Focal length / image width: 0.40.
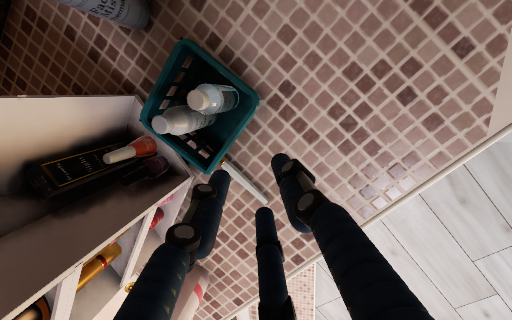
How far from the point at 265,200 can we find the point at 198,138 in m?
0.13

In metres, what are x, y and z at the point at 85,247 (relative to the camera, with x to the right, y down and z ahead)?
(-0.136, 0.070, 0.172)

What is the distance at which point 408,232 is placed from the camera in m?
1.14

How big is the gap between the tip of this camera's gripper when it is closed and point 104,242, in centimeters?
13.3

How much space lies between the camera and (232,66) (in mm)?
285

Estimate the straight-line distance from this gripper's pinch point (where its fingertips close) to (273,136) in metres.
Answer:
0.15

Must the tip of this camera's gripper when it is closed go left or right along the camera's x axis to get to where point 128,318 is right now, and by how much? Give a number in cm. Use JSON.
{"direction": "left", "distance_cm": 3.5}

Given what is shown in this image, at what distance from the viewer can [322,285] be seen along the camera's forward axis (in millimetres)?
1340

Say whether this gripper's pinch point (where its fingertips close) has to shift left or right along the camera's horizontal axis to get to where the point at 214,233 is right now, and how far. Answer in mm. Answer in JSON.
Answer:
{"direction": "left", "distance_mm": 20}

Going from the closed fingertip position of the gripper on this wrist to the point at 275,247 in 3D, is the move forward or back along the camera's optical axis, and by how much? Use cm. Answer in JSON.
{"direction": "back", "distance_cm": 2.4}

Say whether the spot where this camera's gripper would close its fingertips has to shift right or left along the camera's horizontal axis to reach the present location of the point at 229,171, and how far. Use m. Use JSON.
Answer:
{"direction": "left", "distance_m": 0.038}

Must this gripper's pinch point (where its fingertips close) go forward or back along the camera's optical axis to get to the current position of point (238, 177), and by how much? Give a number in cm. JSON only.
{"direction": "forward", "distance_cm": 14.9}

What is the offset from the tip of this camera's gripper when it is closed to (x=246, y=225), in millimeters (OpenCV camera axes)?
(-15, 82, 188)

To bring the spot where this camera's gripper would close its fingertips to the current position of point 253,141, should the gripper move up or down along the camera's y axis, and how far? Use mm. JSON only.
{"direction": "up", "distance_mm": 52}

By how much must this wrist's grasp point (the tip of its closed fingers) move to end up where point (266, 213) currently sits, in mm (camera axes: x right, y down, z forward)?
(9, 18, 9)

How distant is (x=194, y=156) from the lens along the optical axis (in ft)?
0.87

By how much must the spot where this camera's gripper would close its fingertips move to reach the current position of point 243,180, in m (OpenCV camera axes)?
(-0.018, 0.005, 0.150)

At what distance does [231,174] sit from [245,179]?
2.2 cm

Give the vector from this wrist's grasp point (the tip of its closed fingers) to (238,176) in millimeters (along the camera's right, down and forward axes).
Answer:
(-25, -1, 149)
